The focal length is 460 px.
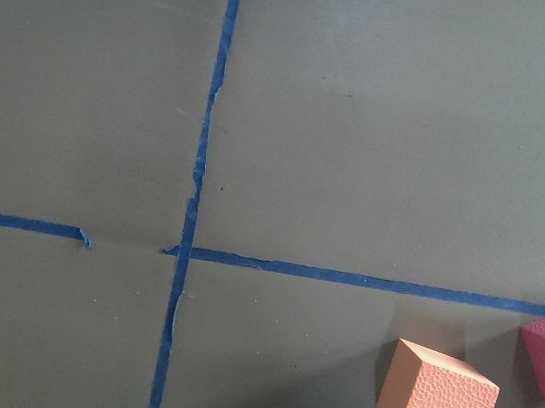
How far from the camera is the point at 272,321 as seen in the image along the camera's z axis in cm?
39.2

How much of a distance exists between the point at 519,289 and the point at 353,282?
142 millimetres

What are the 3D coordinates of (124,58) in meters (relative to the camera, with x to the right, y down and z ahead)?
(-0.126, -0.125, 0.397)

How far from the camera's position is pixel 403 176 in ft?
1.296

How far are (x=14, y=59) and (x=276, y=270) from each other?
28.6 centimetres

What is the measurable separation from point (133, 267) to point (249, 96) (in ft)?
0.571

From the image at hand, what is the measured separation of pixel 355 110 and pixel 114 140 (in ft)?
0.679

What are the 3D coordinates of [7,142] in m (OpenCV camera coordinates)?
(-0.224, -0.052, 0.396)

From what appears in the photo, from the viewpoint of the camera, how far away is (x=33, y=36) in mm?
398

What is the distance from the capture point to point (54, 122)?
0.396 meters

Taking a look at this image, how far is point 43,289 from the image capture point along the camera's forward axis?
393 millimetres

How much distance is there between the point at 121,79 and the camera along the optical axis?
39.7 cm

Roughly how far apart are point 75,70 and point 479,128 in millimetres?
350

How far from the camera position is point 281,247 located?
0.394 metres

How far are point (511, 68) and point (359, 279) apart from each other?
226 mm

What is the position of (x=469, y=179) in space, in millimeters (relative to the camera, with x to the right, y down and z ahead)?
(169, -21, 395)

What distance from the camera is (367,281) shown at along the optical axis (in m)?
0.393

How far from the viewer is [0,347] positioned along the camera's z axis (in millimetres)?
392
